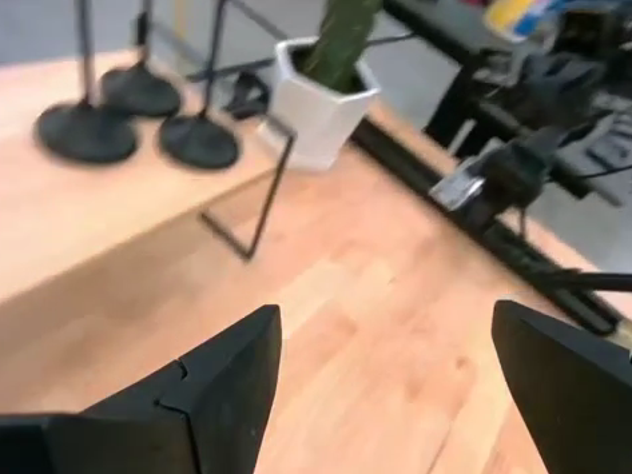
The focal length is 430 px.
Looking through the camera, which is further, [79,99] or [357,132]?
[357,132]

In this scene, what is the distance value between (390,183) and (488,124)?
0.387 metres

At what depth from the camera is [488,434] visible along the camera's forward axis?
17.85 inches

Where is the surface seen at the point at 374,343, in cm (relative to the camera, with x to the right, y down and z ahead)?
(6.7, 12.1, 48.5)

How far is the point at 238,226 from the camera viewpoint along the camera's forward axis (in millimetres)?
534

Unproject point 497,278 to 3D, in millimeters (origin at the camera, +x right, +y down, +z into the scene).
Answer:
(275, 63, 637)

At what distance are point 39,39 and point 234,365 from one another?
245.1 centimetres

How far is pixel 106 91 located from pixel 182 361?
1.181 ft

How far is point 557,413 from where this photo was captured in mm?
76

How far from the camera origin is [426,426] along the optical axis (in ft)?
1.432

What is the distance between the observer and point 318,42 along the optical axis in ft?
1.808

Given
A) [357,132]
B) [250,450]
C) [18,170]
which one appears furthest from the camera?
[357,132]

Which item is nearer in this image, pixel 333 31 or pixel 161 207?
pixel 161 207

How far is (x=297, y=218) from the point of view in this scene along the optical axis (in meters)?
0.578

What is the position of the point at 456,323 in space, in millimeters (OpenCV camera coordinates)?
(182, 112, 547)

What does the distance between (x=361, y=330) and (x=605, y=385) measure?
43.7 centimetres

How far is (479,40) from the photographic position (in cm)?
92.1

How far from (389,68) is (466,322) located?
2734mm

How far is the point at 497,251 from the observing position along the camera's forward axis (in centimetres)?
66.3

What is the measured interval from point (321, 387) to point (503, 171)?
402 mm

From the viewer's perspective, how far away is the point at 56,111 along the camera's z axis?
333 millimetres

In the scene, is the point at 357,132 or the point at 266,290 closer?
the point at 266,290

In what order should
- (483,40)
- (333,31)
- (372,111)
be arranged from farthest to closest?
(483,40) → (372,111) → (333,31)
